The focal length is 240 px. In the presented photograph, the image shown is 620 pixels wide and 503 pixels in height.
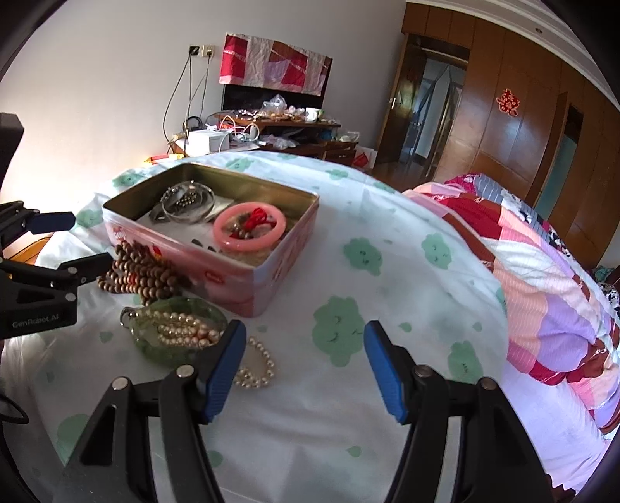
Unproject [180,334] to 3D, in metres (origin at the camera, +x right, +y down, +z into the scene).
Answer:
(-0.075, 0.044, 0.129)

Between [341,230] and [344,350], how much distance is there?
6.50 inches

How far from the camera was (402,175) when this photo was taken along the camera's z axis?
117.79 inches

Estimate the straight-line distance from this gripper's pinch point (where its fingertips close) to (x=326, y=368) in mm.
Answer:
38

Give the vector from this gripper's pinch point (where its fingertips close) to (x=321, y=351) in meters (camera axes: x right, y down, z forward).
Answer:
(0.012, 0.023, 0.025)

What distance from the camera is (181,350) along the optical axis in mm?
122

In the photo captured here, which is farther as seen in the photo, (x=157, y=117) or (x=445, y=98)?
(x=445, y=98)

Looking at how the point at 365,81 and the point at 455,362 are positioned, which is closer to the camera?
the point at 455,362

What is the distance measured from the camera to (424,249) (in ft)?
0.930

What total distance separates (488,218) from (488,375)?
636 mm

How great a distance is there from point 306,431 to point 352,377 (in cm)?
4.8

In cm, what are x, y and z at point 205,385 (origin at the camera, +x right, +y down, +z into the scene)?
(-3.1, 3.9, 6.5)

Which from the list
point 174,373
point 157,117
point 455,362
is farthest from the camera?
point 157,117

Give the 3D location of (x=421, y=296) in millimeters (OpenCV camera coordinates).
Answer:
(117, 33, 213)

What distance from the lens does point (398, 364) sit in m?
0.077

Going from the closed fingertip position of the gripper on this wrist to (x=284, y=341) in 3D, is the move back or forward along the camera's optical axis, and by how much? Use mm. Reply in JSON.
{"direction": "forward", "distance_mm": 28}

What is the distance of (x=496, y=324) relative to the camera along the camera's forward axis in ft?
0.624

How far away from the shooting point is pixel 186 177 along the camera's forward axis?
28.7cm

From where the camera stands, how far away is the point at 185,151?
1.116m

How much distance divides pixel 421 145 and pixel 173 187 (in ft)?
16.199

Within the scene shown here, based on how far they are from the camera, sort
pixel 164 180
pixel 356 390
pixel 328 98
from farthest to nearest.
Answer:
pixel 328 98 > pixel 164 180 > pixel 356 390

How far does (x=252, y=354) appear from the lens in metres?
0.144

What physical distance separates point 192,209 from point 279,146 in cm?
123.0

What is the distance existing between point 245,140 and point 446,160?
2.450 m

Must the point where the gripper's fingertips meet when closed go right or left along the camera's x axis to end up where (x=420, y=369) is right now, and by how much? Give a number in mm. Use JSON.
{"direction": "right", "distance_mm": 41}

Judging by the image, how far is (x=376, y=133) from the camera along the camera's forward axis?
265.8 centimetres

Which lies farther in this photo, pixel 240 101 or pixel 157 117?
pixel 240 101
